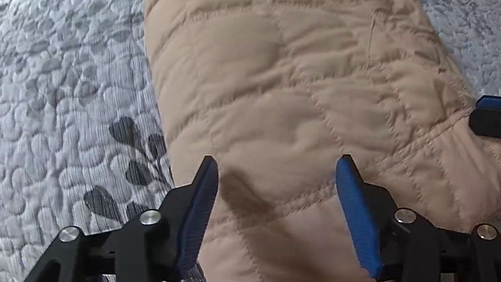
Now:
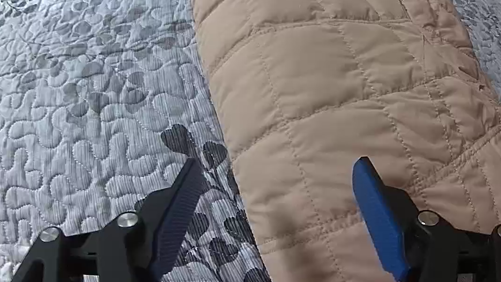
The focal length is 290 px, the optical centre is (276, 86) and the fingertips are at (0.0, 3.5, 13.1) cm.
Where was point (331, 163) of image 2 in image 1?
[249, 152]
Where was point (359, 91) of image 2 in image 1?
[286, 78]
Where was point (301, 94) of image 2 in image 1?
[224, 81]
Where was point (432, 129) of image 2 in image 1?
[371, 116]
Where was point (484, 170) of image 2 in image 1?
[442, 160]
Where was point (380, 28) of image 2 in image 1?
[322, 13]
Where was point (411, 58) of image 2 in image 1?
[353, 43]
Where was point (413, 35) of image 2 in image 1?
[362, 19]
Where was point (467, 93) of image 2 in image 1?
[423, 77]
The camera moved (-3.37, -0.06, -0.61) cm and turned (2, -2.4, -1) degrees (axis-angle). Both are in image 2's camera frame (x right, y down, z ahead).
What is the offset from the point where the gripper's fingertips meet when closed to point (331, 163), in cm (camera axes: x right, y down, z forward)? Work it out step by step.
Same point in image 1: (249, 152)
Lens distortion: small
Corrected for the turn = (249, 152) rotated by (-2, 2.4, 1) degrees = (260, 162)
Shift in x = 260 − 331 = -71 px
Pixels from centre = 260 − 276 = -16 px
Depth = (focal length × move right − pixels from centre × move ahead) / shift = (290 × (-3.37) − (-16) × (-0.61)) / (-71) = (-977.3 − 9.76) / (-71) = -987.06 / (-71) = 13.9 cm
Right of the camera ≈ 2.8 cm
Down from the camera ≈ 3.8 cm
From the fingertips = (right, down, depth) − fingertips = (2.8, 3.8, 13.9) − (0.0, 3.5, 13.1) = (2.8, 0.3, 0.8) cm
Between the fingers? maybe
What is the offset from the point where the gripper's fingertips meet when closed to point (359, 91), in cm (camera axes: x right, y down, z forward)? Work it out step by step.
Same point in image 1: (286, 78)
Lens distortion: small
Corrected for the turn = (286, 78) rotated by (-2, 2.4, 1) degrees = (298, 88)
Shift in x = 298 − 359 = -61 px
Pixels from centre = 298 − 276 = 22 px
Depth = (focal length × move right − pixels from centre × move ahead) / shift = (290 × (-3.37) − 22 × (-0.61)) / (-61) = (-977.3 − (-13.42)) / (-61) = -963.88 / (-61) = 15.8 cm
Right of the camera ≈ 4.7 cm
Down from the camera ≈ 0.3 cm
From the fingertips = (right, down, depth) − fingertips = (4.7, 0.3, 15.8) − (0.0, 3.5, 13.1) = (4.7, -3.2, 2.7) cm
Between the fingers? no
